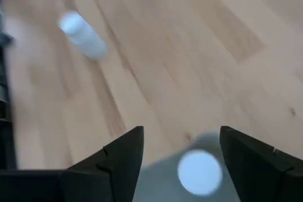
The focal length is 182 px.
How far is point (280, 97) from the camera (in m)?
0.22
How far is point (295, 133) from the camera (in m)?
0.21
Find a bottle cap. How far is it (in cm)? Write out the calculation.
Location: (199, 171)
Opposite edges: (182, 155), (216, 189)
Span in the image = √((216 − 182)² + (189 − 155)²) = 48 px
True span ≈ 3.9 cm
Distance from the camera = focal length × true span ÷ span in the image = 182 × 3.9 ÷ 48 = 14.8 cm
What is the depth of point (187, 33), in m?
0.29
